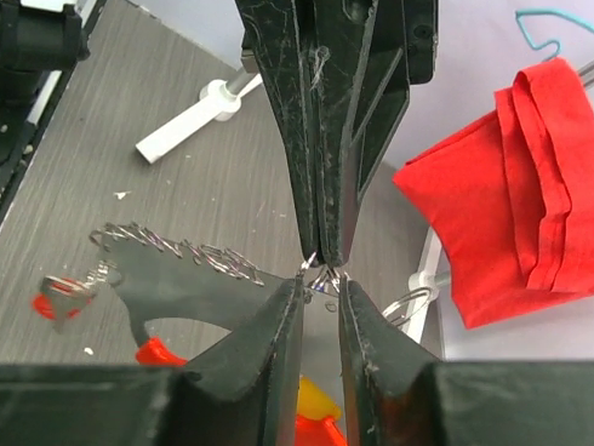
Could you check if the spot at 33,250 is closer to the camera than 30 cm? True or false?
false
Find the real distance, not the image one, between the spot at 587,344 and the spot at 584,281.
about 13.0 cm
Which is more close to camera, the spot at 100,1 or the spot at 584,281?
the spot at 584,281
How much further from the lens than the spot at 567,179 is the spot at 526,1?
about 14.3 cm
